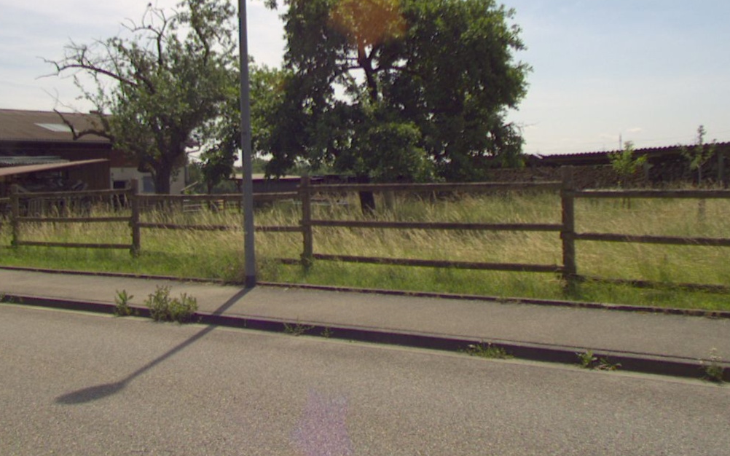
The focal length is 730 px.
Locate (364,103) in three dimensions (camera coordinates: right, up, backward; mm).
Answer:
(-41, 3232, -19389)

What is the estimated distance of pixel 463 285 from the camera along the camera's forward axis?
373 inches

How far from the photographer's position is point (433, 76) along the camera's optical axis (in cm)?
2192

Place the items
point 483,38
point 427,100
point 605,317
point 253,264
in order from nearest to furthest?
point 605,317 < point 253,264 < point 483,38 < point 427,100

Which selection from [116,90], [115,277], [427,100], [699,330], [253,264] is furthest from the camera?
[116,90]

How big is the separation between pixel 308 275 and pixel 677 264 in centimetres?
474

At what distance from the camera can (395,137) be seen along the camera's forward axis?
17.6 meters

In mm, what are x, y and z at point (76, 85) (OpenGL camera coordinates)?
(-10660, 5134, -25602)

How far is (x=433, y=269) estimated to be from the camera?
33.5 feet

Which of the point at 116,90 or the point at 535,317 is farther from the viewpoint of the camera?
the point at 116,90

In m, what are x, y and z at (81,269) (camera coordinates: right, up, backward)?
(-5.09, -0.74, -12.56)

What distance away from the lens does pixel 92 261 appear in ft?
43.8

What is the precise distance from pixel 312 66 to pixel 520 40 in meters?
5.46

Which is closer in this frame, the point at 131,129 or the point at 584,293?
the point at 584,293

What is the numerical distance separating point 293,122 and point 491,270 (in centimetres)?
1077

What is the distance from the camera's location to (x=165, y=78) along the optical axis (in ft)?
83.1

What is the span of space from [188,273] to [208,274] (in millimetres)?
382

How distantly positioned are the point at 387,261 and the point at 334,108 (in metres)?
12.3

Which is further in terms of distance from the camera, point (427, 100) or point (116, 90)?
point (116, 90)

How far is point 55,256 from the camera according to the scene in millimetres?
13924

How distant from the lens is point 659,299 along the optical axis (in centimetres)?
857

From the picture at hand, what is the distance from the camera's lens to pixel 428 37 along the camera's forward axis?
64.6 ft

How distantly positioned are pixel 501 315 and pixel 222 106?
16929 mm
